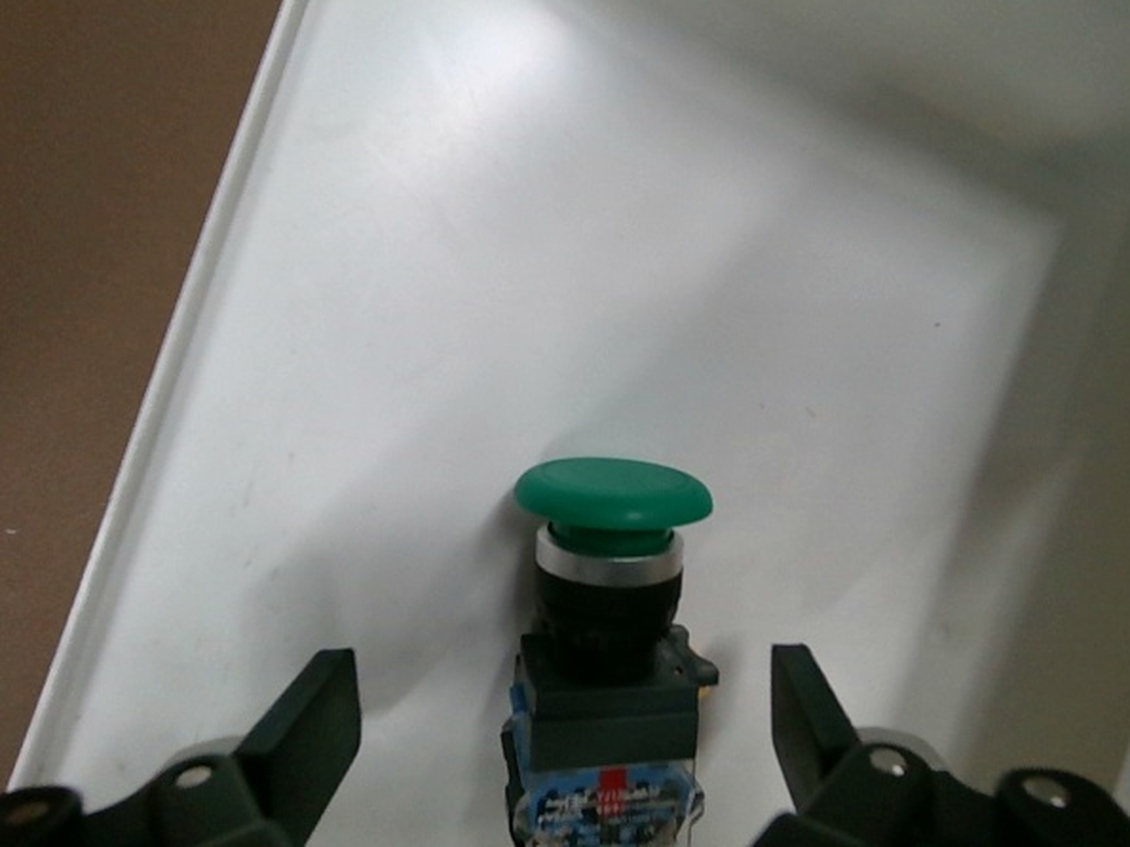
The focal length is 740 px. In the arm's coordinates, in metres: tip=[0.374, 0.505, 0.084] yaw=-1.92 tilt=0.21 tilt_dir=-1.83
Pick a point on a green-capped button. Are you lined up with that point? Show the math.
Green-capped button: pixel (608, 593)
Where the gripper would land: (563, 661)
Error right in the picture ≈ 0.004 m
Error up in the picture ≈ 0.026 m
Picture right, in the arm's axes = (cos(yaw), sin(yaw)) = (cos(-1.92), sin(-1.92)) = (-0.342, -0.940)
Picture up, in the arm's axes = (-sin(yaw), cos(yaw)) = (0.940, -0.342)
Move = error right * picture right + error up * picture up = 0.004 * (-0.342, -0.940) + 0.026 * (0.940, -0.342) = (0.023, -0.013) m
Target = tip + move = (0.374, 0.505) + (0.023, -0.013) = (0.397, 0.492) m
Distance to move = sqrt(0.023^2 + (-0.013)^2) = 0.026 m
Lined up (within 0.02 m)? 0.026 >= 0.02, so no
